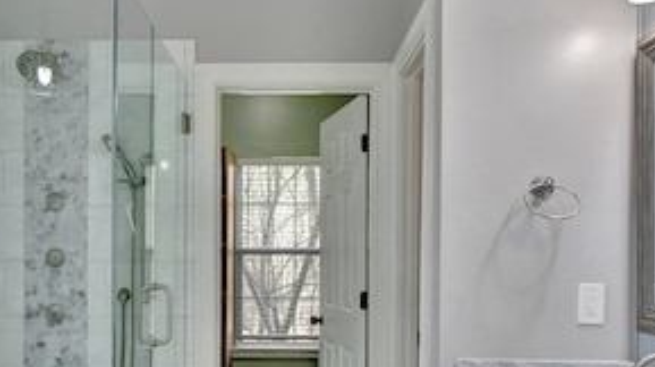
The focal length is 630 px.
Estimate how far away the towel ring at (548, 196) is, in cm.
192.6
